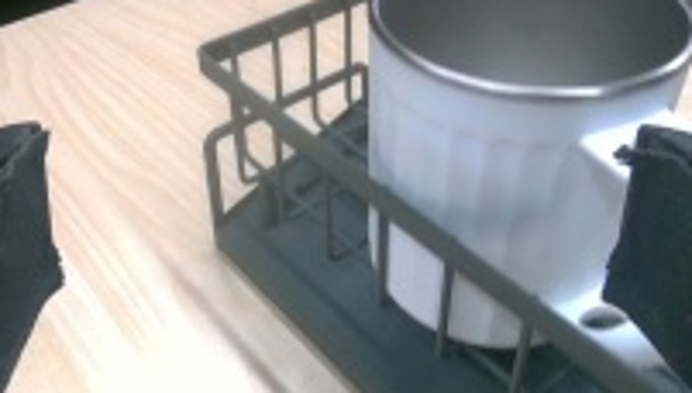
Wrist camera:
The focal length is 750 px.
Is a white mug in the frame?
Yep

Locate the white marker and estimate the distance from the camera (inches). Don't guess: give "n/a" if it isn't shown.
n/a

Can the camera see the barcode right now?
Nope

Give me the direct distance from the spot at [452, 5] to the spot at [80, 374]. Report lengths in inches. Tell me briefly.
7.8 inches

